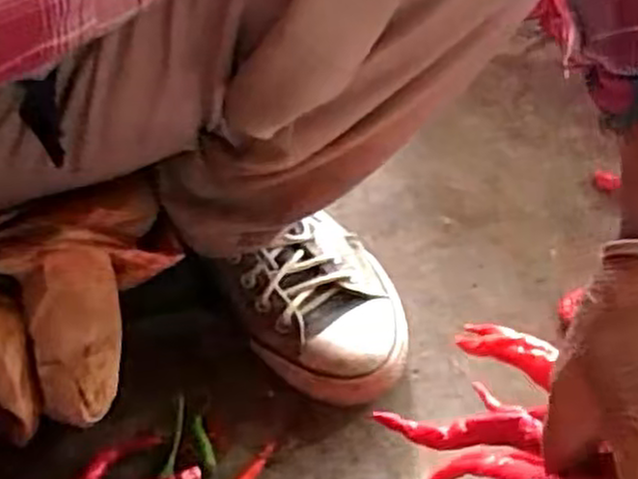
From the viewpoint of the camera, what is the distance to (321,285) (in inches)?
18.25

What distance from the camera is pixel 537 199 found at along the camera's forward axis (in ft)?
1.853

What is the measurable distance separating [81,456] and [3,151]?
0.185 meters

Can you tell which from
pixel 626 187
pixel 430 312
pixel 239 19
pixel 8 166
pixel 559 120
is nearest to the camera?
pixel 239 19

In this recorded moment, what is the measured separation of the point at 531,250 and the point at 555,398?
0.870 feet

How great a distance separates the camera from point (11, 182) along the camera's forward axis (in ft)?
1.243

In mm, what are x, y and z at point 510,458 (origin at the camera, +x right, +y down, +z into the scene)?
(98, 111, 380)

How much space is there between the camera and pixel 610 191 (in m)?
0.558

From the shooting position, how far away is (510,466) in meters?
0.378

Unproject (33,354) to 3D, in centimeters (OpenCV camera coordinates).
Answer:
(-15.4, 6.2, 44.3)

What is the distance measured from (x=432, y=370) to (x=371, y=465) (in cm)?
7.2

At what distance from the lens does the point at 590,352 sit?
10.33 inches

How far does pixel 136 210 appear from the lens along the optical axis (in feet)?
1.458

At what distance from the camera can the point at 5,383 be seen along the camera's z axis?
42.3 cm

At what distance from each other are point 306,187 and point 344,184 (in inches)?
1.06

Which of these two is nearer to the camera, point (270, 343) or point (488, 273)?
point (270, 343)

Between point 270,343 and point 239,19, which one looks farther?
point 270,343

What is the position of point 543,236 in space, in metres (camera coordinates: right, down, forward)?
(0.166, -0.002, 0.538)

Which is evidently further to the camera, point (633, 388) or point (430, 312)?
point (430, 312)

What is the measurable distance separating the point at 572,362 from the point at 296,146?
13.7cm

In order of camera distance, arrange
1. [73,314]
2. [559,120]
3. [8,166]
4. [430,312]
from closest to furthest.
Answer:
[8,166]
[73,314]
[430,312]
[559,120]

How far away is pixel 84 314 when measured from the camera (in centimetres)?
42.8
